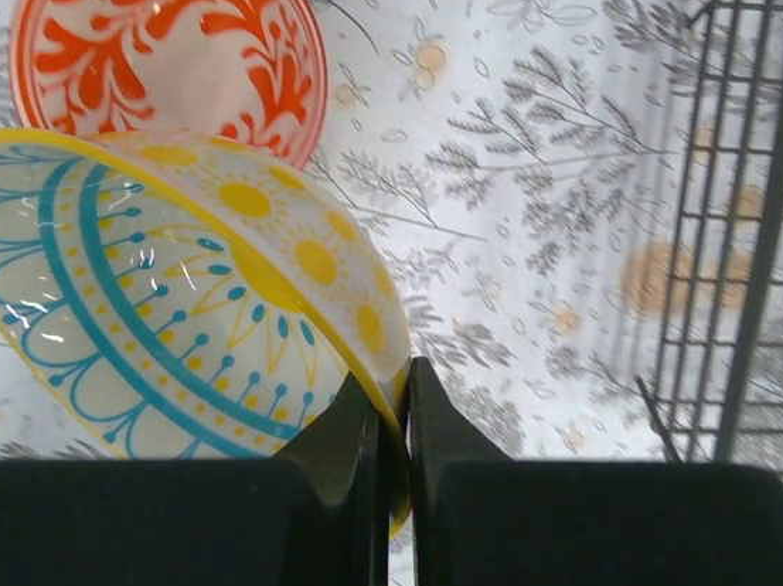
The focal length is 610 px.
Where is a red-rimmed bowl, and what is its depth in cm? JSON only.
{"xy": [164, 38], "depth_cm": 25.4}
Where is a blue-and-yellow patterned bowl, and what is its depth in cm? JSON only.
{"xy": [181, 282], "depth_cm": 16.9}
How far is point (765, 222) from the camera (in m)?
0.186
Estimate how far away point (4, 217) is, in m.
0.138
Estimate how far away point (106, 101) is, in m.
0.250
